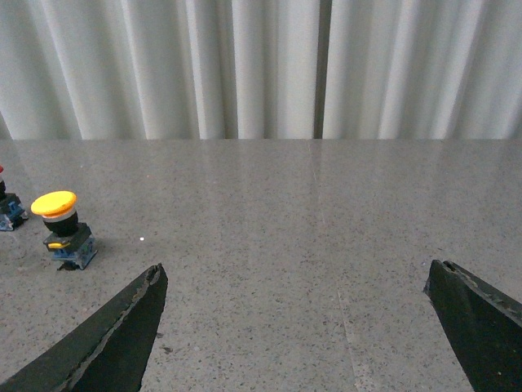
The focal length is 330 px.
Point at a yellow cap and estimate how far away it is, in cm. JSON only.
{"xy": [53, 204], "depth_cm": 29.8}
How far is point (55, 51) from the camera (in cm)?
61.8
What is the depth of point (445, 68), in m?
0.610
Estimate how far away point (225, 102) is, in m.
0.679
